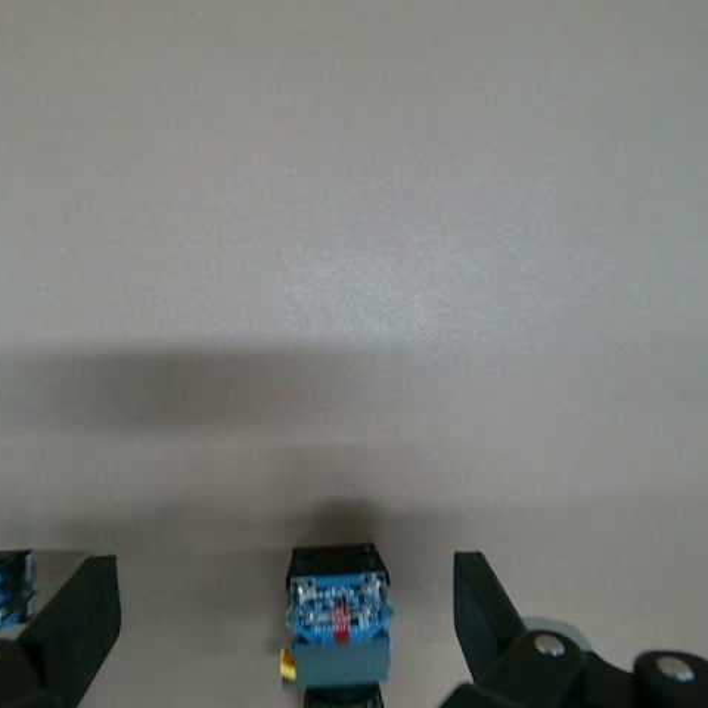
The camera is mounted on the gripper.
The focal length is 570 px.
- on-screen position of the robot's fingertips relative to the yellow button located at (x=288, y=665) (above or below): above
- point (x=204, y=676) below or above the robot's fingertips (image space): below
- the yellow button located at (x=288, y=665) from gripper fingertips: 0.060 m
